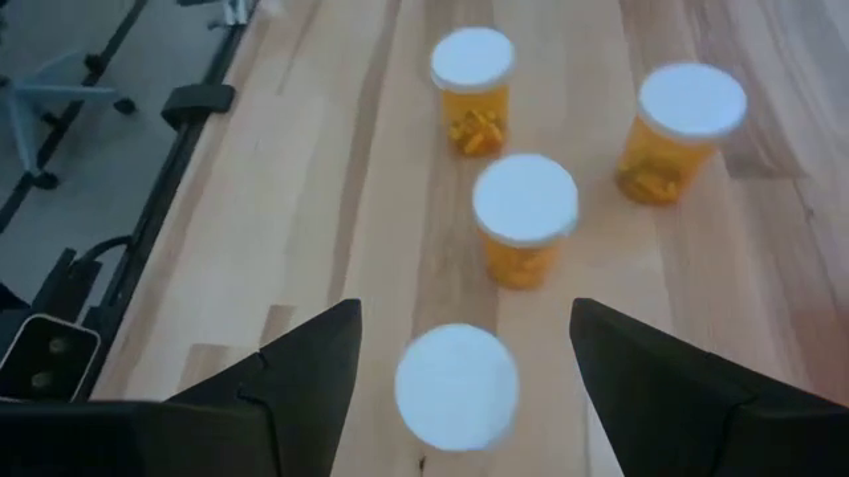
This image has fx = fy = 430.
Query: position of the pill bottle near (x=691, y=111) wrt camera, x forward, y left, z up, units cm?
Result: (19.4, -12.1, 5.8)
